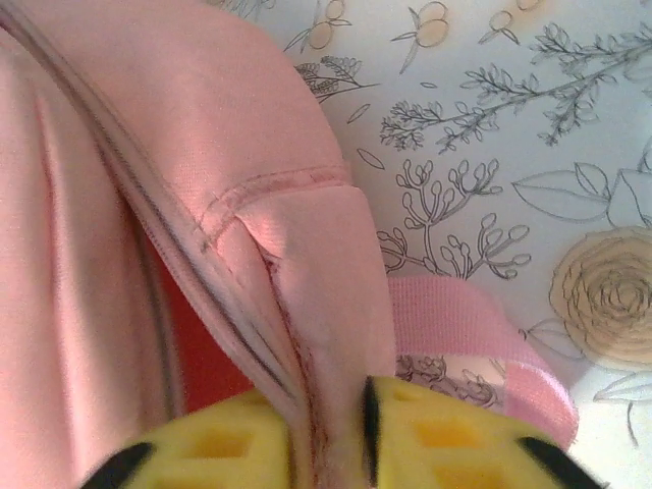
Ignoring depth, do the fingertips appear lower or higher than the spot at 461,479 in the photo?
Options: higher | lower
higher
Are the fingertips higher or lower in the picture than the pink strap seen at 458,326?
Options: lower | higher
lower
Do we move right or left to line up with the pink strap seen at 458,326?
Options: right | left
right
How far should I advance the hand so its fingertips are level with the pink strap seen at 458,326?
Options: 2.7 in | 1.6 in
1.6 in
